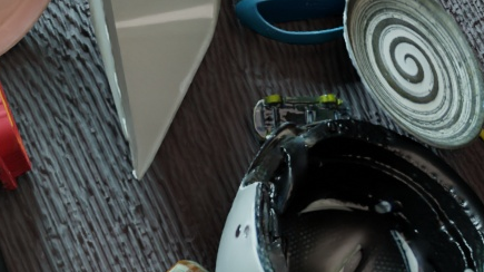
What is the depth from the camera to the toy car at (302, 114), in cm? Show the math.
Edges: (253, 128), (343, 101)
True size across the view ≈ 8.3 cm
Size in the image = sqrt((343 - 253)^2 + (128 - 101)^2) = 94 px
Focal length ≈ 1020 px
Depth = focal length * true size / size in the image = 1020 * 8.3 / 94 = 90.1 cm
